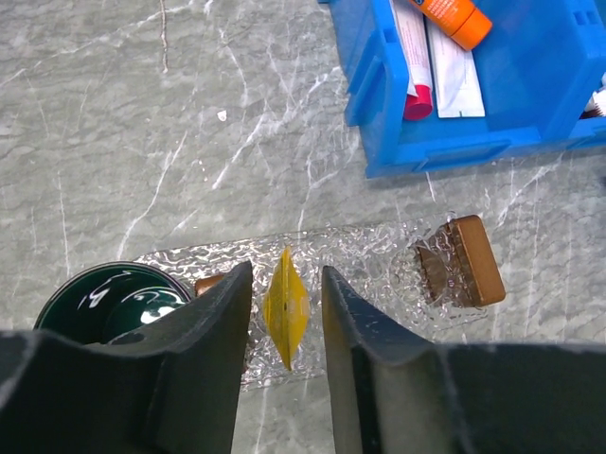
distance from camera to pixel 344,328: 3.3 inches
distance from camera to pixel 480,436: 1.2 inches
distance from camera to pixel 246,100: 13.3 inches
